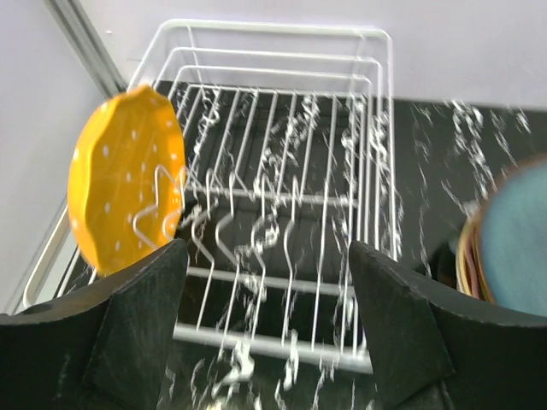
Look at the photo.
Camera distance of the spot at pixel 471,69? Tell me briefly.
The depth is 466mm.
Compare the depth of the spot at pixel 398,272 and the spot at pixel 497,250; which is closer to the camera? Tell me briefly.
the spot at pixel 398,272
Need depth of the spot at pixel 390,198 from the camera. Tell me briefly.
436mm or so.
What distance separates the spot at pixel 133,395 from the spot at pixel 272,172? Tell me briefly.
They're about 391mm apart.
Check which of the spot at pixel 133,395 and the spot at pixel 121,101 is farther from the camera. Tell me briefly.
The spot at pixel 121,101 is deeper.
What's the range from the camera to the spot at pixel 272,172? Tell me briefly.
Estimated at 467mm.
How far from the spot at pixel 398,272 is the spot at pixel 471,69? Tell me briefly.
Just about 484mm.
